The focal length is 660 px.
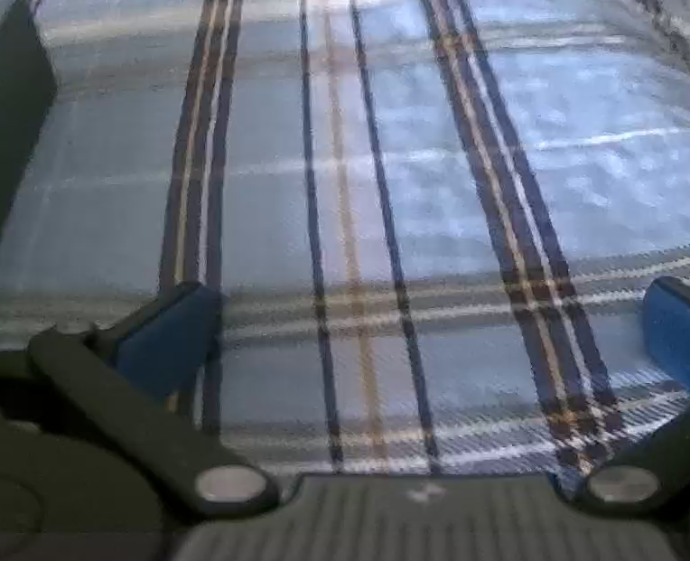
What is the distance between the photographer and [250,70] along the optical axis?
225 millimetres

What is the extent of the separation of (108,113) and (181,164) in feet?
0.146

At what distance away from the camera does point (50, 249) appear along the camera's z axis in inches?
7.30

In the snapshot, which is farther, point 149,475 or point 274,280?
point 274,280

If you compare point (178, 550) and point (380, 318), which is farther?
point (380, 318)

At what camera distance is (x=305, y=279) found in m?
0.171

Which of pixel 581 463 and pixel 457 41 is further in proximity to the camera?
pixel 457 41

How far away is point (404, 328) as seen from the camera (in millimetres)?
159

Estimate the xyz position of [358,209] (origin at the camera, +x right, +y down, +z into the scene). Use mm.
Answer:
(4, -19, 183)

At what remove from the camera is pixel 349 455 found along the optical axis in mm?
141

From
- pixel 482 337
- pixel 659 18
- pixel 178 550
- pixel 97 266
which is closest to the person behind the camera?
pixel 178 550

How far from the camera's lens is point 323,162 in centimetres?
19.4

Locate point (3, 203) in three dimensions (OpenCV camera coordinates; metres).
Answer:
(-0.109, -0.019, 0.193)

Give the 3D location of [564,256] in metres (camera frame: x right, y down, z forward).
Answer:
(0.056, -0.005, 0.165)

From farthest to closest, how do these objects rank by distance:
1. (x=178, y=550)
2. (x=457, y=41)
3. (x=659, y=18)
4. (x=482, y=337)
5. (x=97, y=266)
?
1. (x=659, y=18)
2. (x=457, y=41)
3. (x=97, y=266)
4. (x=482, y=337)
5. (x=178, y=550)

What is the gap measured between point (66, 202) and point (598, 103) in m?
0.171

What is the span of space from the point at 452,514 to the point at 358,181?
5.52 inches

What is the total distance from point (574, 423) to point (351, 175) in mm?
93

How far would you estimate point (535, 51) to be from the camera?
0.700ft

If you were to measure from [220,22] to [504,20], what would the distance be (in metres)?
0.110

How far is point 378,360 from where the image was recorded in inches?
6.08

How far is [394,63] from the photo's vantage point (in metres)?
0.217

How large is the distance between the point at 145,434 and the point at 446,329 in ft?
0.320
